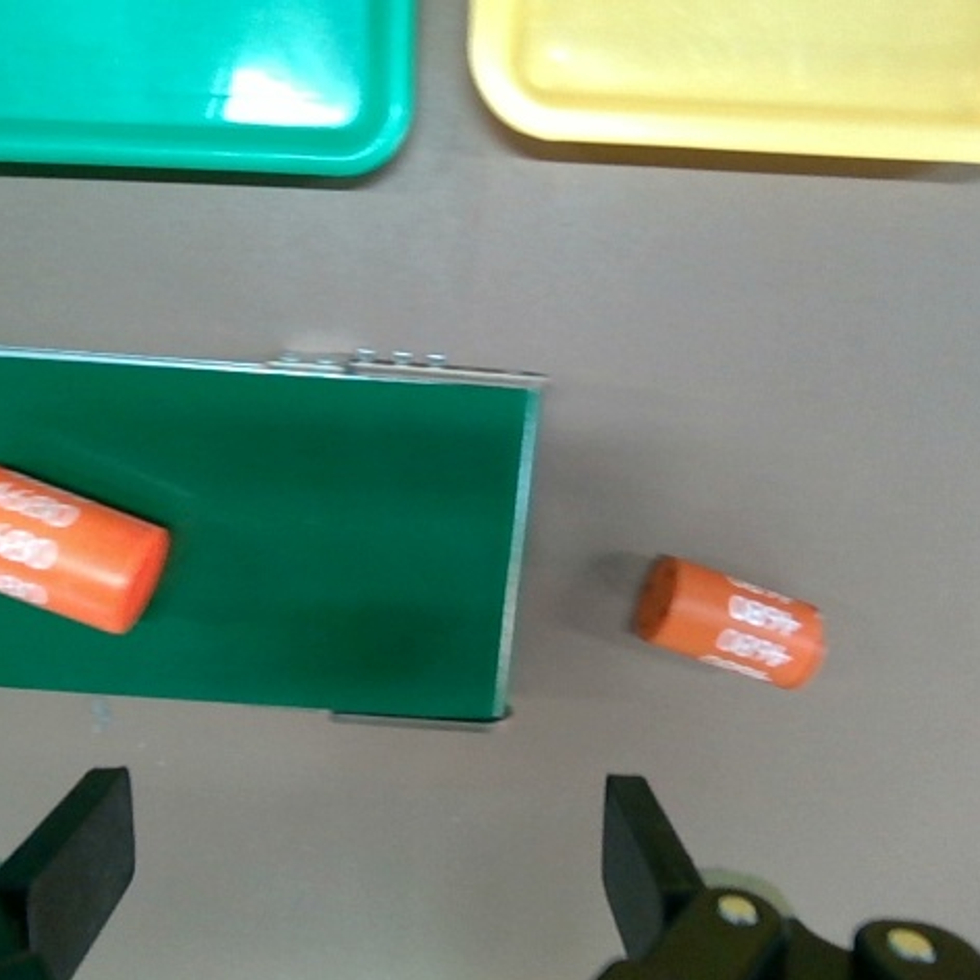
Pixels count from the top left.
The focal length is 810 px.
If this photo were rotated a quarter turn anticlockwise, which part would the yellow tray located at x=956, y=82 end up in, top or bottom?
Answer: Top.
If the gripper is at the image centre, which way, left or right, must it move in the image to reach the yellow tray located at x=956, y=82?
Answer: Right.
